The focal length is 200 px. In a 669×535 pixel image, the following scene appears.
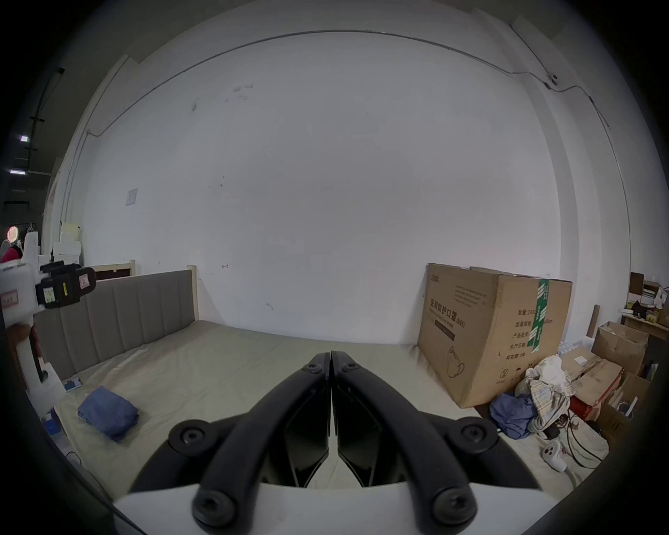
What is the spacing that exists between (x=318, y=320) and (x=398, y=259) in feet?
1.936

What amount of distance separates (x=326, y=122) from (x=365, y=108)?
285 mm

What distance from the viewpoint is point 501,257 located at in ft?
3.395

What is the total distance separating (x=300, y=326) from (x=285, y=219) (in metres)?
0.648

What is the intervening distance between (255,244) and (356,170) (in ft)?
2.473

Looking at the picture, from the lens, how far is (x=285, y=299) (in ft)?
3.798

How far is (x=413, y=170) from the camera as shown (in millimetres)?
1045

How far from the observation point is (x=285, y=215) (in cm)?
112.4

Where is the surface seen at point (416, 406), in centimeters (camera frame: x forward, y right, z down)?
(56.0, 29.2, 49.5)

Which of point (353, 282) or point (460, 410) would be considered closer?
point (460, 410)

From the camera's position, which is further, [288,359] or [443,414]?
[288,359]

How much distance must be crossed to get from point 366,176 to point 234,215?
0.854m

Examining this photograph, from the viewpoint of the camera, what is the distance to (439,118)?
38.97 inches

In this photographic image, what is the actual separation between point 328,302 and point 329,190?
0.655 meters

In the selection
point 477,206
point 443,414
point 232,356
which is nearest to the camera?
point 443,414

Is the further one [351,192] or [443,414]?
[351,192]

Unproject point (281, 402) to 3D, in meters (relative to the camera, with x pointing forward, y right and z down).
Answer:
(0.060, -0.019, 0.049)

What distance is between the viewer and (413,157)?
3.404 feet

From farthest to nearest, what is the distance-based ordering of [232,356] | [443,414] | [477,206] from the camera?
[477,206], [232,356], [443,414]

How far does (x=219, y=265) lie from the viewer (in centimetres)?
117.6

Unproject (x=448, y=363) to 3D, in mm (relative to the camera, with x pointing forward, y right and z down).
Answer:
(699, 488, 408)

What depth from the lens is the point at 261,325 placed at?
1.180 m

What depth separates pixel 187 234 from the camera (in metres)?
1.179
